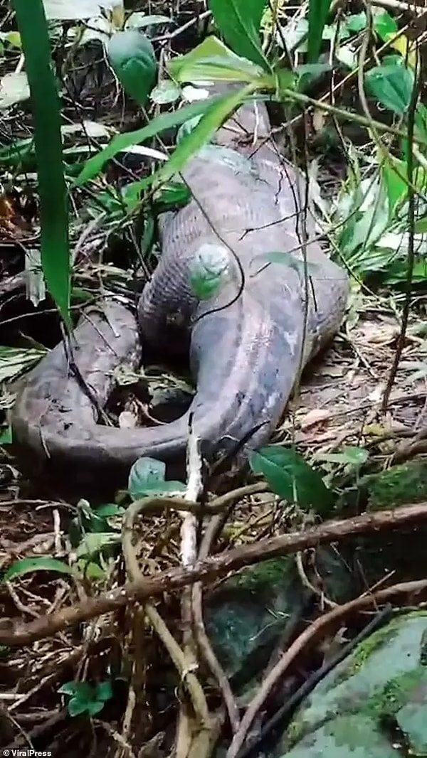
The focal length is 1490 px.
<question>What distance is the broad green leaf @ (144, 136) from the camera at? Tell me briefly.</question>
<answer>2.62m.</answer>
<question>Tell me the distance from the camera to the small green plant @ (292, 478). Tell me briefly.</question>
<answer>The small green plant @ (292, 478) sits about 3.04m away.</answer>
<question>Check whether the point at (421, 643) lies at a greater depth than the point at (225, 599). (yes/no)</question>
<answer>No</answer>
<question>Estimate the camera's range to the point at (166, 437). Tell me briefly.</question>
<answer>Looks like 4.19m.</answer>
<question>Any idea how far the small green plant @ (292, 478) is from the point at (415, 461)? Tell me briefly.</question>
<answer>Looks like 0.36m.</answer>
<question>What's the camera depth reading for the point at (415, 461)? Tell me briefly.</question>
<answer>About 3.26m.</answer>
